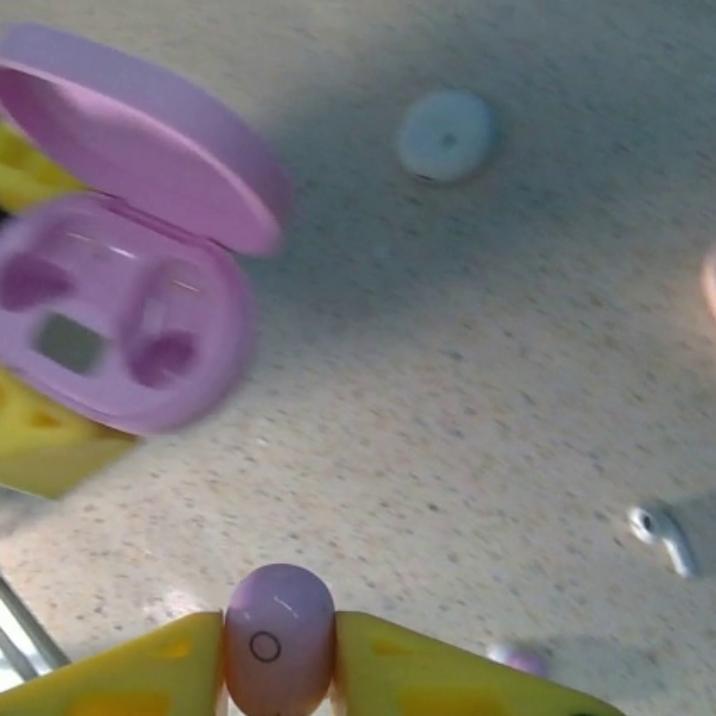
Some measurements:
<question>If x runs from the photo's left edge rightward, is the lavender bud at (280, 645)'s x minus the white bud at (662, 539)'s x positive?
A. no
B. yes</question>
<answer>A.</answer>
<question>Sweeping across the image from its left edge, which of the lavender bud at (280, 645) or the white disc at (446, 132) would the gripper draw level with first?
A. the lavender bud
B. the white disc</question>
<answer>A.</answer>
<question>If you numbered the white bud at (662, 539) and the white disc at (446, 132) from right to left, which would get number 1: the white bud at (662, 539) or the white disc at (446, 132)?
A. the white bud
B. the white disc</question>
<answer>A.</answer>
